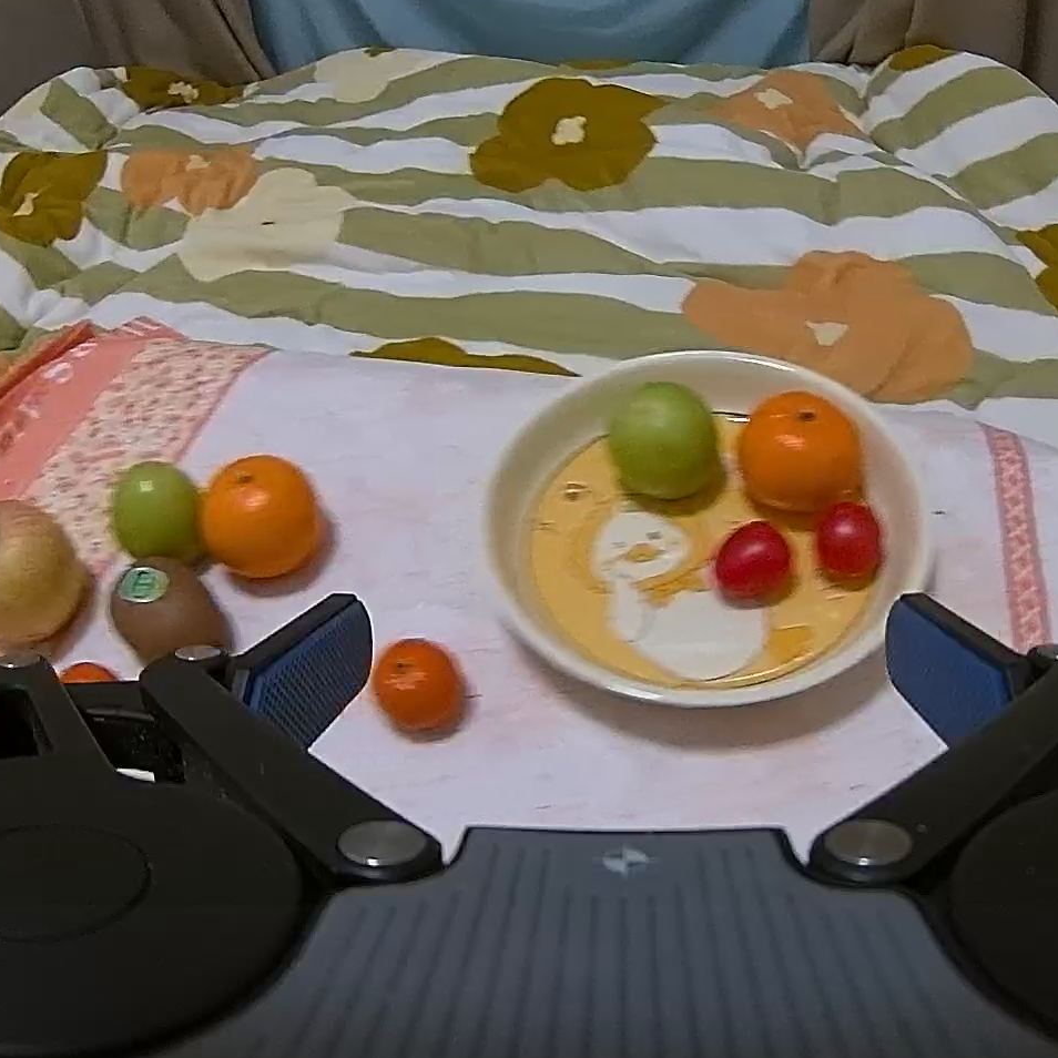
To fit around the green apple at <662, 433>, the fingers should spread 1.9 in.
